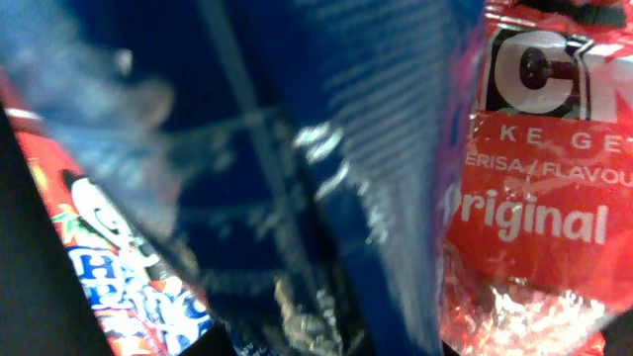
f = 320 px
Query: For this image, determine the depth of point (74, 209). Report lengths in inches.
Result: Roughly 3.5 inches.
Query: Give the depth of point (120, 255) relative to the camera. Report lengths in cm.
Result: Roughly 9.3 centimetres.
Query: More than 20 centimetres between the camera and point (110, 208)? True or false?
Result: False.
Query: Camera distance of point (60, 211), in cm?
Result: Roughly 8.8 centimetres.
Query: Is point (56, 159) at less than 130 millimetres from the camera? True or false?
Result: True.
